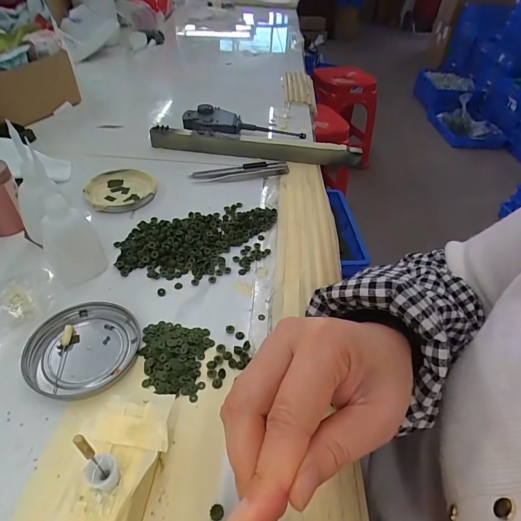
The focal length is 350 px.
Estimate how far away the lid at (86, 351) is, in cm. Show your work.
Opposite edges: (22, 349), (138, 349)
Actual size ≈ 8.8 cm
Size in pixels = 138 − 22 = 116 px
Distance = focal length × actual size / size in pixels = 350 × 8.8 / 116 = 26.6 cm
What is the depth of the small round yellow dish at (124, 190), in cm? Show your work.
Opposite edges: (83, 195), (156, 184)
Actual size ≈ 8.9 cm
Size in pixels = √((156 − 83)² + (195 − 184)²) = 74 px
Distance = focal length × actual size / size in pixels = 350 × 8.9 / 74 = 42.1 cm
